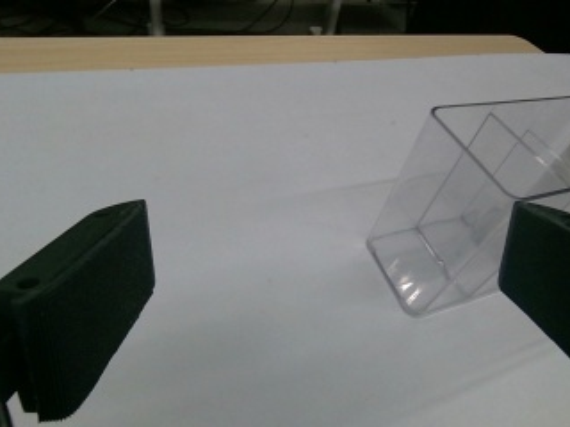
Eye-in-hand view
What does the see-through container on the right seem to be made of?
Clear plastic
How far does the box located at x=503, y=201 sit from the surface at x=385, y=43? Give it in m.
0.409 m.
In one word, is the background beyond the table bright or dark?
Dark
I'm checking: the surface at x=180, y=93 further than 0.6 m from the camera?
No.
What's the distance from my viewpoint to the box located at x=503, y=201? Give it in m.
0.149 m.
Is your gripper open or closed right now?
Your gripper is open.
